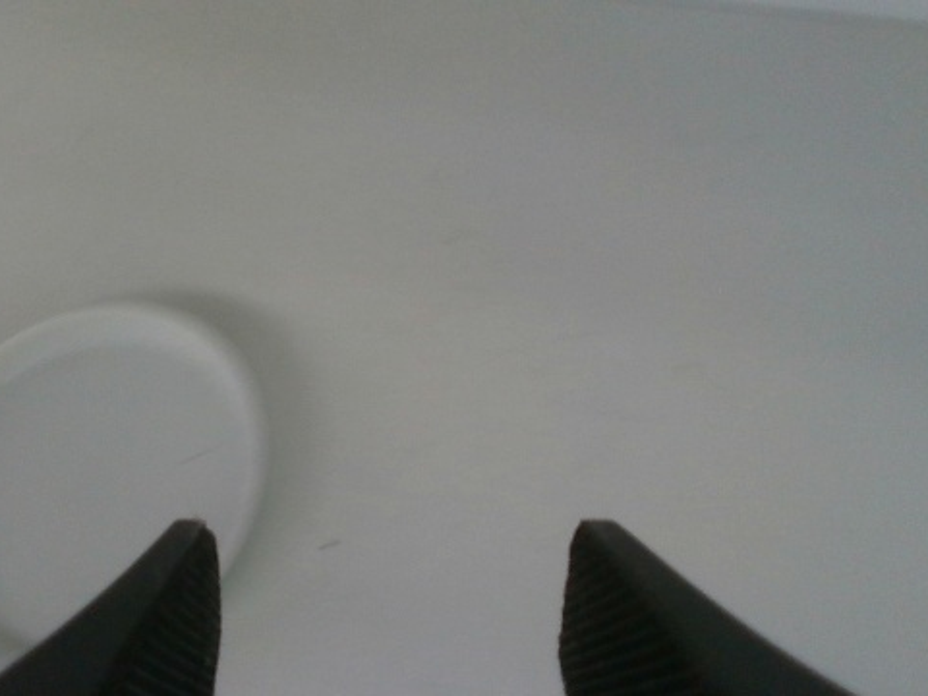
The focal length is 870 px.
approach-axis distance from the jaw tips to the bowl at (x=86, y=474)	12 inches.
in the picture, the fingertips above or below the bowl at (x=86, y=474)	Below.
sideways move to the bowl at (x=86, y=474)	Left 6 inches.
